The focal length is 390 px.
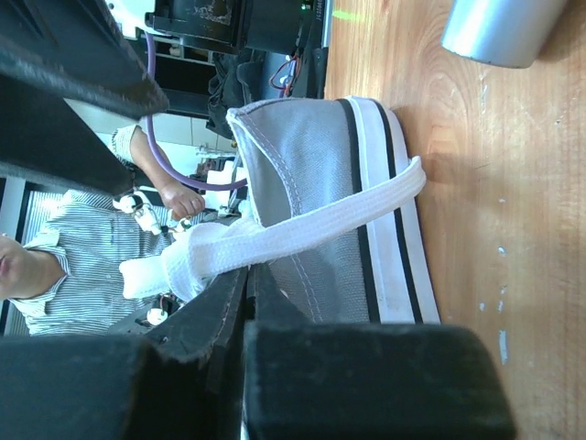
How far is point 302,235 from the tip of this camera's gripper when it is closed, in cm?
3.3

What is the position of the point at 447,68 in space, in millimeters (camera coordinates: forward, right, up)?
(157, 60, 59)

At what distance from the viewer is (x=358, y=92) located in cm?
25.3

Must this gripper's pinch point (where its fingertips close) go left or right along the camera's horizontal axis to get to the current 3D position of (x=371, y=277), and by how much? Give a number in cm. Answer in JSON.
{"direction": "right", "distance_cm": 4.6}

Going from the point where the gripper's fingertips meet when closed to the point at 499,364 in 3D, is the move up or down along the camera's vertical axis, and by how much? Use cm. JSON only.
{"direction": "down", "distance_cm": 2.3}

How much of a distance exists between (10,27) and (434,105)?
0.494ft

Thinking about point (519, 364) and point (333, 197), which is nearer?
point (519, 364)

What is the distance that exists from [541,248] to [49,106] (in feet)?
0.621

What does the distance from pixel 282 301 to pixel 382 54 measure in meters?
0.174

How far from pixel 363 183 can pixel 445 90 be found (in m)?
0.047

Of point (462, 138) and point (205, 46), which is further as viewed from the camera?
point (205, 46)

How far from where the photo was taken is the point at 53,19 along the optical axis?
11.8 centimetres

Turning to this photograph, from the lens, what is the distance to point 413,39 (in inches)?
7.40

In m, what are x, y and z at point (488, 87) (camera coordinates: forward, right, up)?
(0.132, 0.064, 0.043)

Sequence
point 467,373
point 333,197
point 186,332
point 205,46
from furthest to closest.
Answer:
point 205,46, point 333,197, point 186,332, point 467,373

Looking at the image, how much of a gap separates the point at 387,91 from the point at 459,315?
12.5cm

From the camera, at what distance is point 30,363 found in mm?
31

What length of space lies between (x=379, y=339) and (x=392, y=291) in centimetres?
11.8

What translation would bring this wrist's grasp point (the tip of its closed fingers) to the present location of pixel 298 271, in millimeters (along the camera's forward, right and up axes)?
(2, 19, -3)

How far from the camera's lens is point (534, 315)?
0.104 metres

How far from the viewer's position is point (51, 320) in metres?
1.008

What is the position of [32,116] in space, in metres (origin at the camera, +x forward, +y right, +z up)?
(0.157, -0.110, 0.044)

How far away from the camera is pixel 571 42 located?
0.338 feet

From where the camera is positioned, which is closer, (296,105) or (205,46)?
(296,105)

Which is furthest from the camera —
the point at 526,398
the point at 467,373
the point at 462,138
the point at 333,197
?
the point at 333,197

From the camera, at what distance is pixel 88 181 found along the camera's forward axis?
15.6cm

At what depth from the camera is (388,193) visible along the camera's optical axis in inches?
5.62
